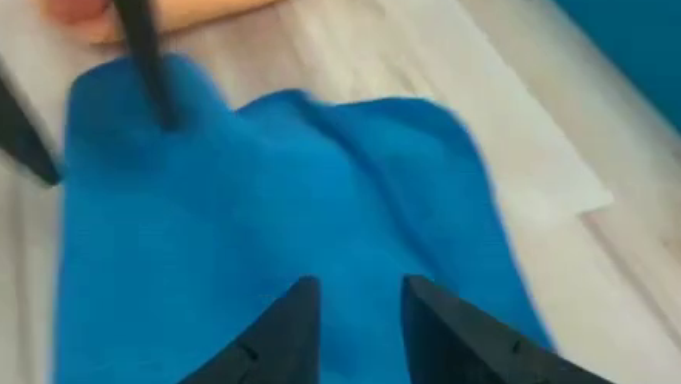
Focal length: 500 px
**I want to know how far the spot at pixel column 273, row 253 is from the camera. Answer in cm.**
16.0

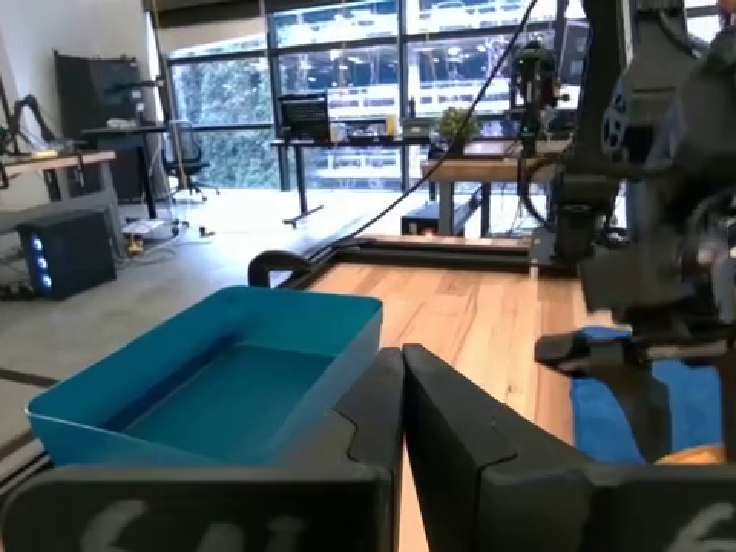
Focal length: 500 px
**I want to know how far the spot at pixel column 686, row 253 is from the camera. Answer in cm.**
25.7

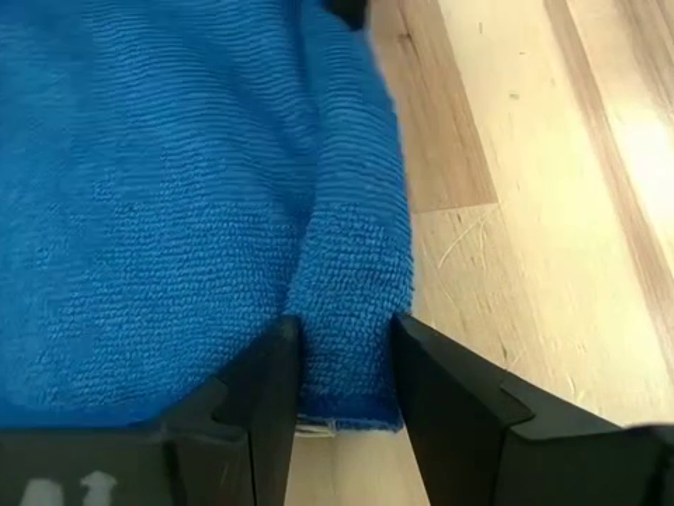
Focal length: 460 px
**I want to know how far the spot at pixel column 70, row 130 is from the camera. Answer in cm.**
11.3

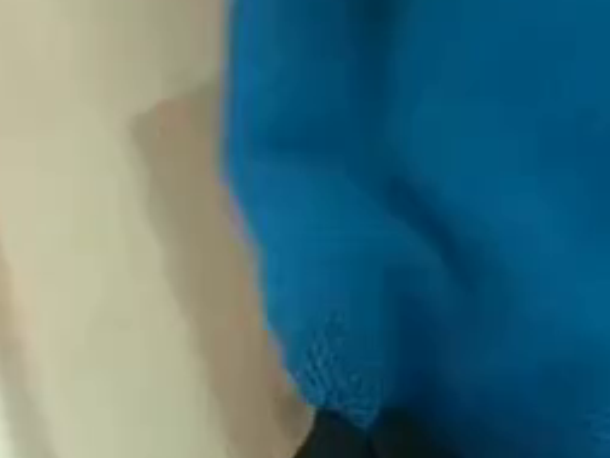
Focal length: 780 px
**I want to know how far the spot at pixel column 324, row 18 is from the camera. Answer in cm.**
11.8

